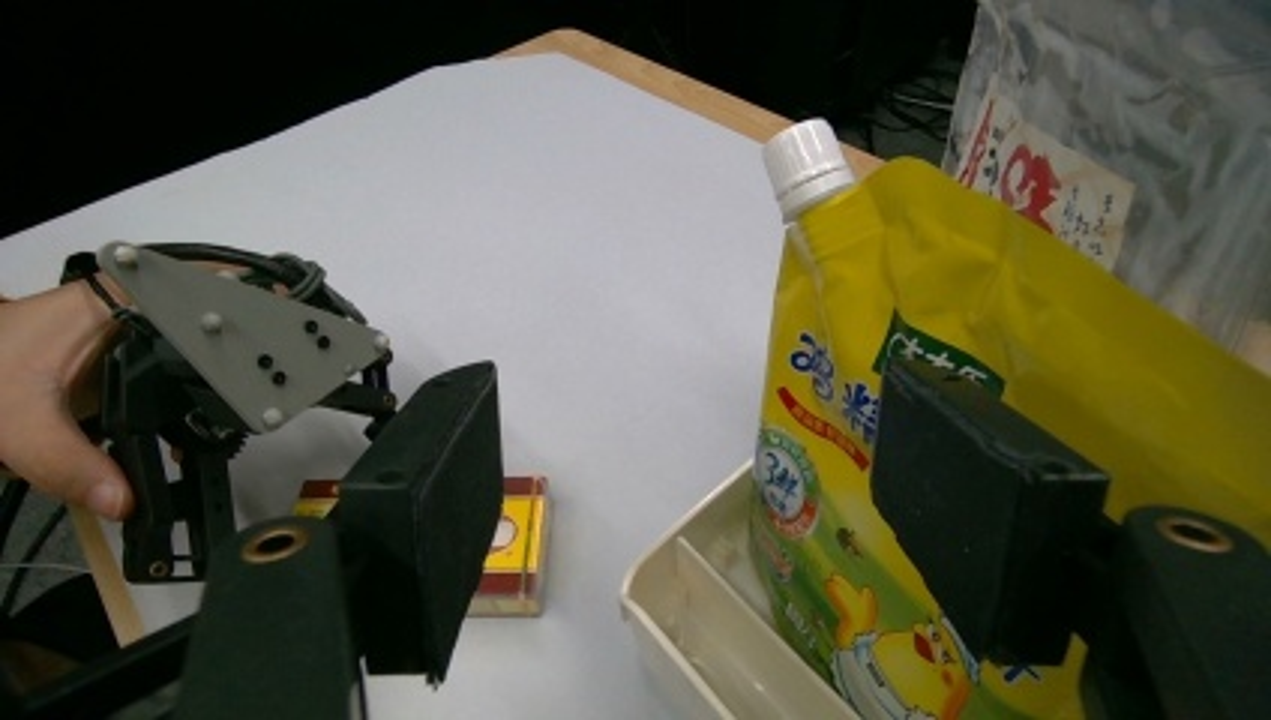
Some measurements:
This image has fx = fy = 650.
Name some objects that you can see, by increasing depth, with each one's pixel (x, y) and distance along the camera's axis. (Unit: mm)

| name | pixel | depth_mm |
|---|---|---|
| clear plastic bag | [1137, 133] | 148 |
| yellow spout pouch | [903, 262] | 153 |
| white plastic tray | [696, 610] | 273 |
| red and yellow box | [511, 583] | 278 |

